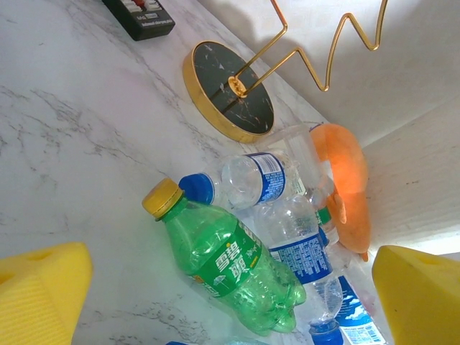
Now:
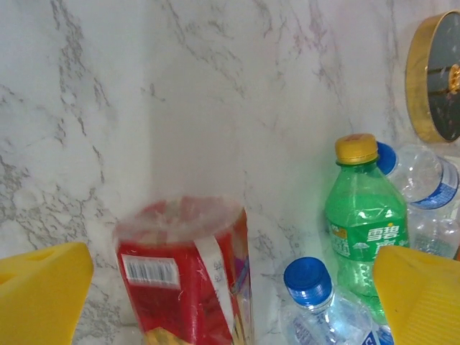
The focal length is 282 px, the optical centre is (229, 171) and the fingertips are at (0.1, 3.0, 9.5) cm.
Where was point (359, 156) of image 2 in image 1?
[164, 202]
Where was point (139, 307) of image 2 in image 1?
out of view
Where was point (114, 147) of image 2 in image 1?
out of view
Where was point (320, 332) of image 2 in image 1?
out of view
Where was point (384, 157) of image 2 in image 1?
[197, 187]
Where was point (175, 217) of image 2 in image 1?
out of view
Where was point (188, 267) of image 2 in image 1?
out of view
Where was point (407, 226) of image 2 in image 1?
[246, 235]
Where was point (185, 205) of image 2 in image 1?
out of view
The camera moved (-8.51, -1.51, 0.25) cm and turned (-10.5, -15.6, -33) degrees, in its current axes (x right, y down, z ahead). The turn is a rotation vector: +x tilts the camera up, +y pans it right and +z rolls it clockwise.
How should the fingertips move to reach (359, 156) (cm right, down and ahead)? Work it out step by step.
Match in image 1: (164, 202)
Lens distortion: small
Corrected for the turn = (164, 202) rotated by (10.5, 15.6, 33) degrees = (246, 134)
Disparity in x = 246 - 359 = -113 px
Pixels from centre = 246 - 229 = 17 px
Depth = (focal length · move right - pixels from centre · move ahead) / disparity = (282 · (-8.51) - 17 · 0.25) / (-113) = (-2399.82 - 4.25) / (-113) = -2404.07 / (-113) = 21.3 cm
Right of the camera = (x - centre x) · depth / focal length = (359 - 229) · 21.3 / 282 = 9.8 cm
Down from the camera = (y - centre y) · depth / focal length = (156 - 171) · 21.3 / 282 = -1.1 cm
From the fingertips = (right, down, depth) - fingertips = (9.8, -1.1, 21.3) - (0.1, 3.0, 9.5) = (9.7, -4.1, 11.8) cm
Is that point where the fingertips would close? no
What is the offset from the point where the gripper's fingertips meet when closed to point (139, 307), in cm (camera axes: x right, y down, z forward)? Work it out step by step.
Match in image 1: out of view, so can't triangulate
Estimated depth ≈ 12.2 cm
Right of the camera = (x - centre x) · depth / focal length = (139 - 229) · 12.2 / 282 = -3.9 cm
Down from the camera = (y - centre y) · depth / focal length = (307 - 171) · 12.2 / 282 = 5.9 cm
From the fingertips = (right, down, depth) - fingertips = (-3.9, 5.9, 12.2) - (0.1, 3.0, 9.5) = (-4.0, 2.9, 2.7) cm
Is that point where the fingertips would close? no
